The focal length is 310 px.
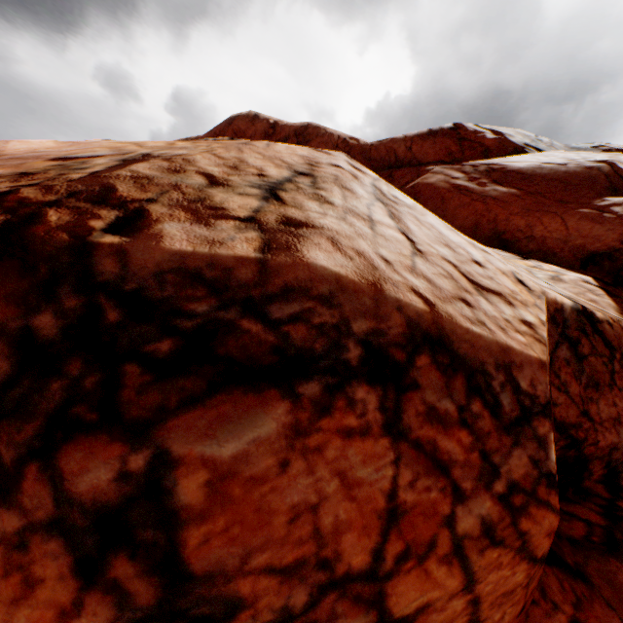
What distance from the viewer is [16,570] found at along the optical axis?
1847 millimetres

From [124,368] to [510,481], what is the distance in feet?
11.9

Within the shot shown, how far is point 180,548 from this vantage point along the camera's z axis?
201 cm

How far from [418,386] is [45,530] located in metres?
2.83

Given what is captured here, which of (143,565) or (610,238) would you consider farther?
(610,238)

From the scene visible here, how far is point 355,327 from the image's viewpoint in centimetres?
269

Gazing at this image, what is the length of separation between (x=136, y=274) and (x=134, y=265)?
0.07 m

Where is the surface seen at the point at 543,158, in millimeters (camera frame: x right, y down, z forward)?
(9025, -5960, 12109)

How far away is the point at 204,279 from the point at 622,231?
1069 centimetres

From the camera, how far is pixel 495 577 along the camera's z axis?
9.66 ft

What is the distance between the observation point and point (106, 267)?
87.9 inches

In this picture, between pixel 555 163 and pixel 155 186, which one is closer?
pixel 155 186

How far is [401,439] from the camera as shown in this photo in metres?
2.71

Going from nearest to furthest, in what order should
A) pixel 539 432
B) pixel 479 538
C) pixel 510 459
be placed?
pixel 479 538 → pixel 510 459 → pixel 539 432

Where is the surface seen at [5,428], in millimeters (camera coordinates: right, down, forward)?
(-1886, 723, 1919)

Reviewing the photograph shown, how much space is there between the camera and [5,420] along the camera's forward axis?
1.92 meters

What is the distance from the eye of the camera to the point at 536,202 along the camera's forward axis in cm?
995

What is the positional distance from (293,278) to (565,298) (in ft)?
17.3

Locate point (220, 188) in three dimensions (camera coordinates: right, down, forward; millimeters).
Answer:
(-968, -1309, 3312)

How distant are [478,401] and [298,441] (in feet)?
6.33

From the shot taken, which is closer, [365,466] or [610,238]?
[365,466]

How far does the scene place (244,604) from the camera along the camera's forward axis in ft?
6.86

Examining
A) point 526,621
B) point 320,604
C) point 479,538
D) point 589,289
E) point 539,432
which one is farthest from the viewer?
point 589,289
